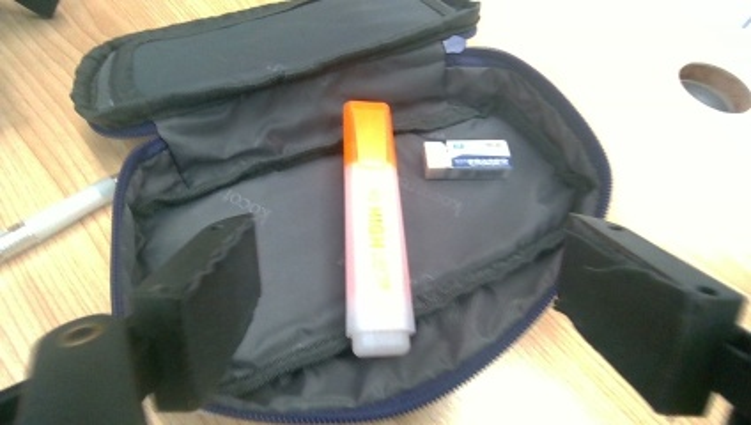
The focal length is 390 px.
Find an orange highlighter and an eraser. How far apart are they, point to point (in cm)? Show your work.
Orange highlighter: pixel (379, 291), depth: about 14.5 cm
Eraser: pixel (457, 160), depth: about 19.2 cm
Difference across the image: about 6.8 cm
Depth difference = 19.2 - 14.5 = 4.7 cm
Distance = sqrt(difference across the image^2 + depth difference^2) = sqrt(6.8^2 + 4.7^2) = 8.3 cm
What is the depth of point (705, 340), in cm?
6.2
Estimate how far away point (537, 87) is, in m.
0.20
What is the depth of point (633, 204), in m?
0.21
